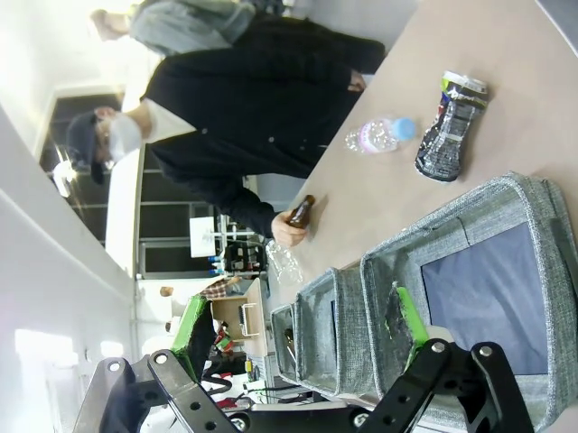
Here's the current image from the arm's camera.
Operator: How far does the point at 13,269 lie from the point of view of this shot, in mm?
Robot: 1847 millimetres or so.
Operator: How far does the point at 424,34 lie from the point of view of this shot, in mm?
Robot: 399 millimetres or so.
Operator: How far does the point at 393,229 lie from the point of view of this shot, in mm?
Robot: 530 millimetres or so.
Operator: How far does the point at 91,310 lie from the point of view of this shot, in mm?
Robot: 3294 millimetres or so.
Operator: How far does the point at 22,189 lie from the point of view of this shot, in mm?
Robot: 2066 millimetres or so.
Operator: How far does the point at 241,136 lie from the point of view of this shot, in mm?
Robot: 894 millimetres or so.
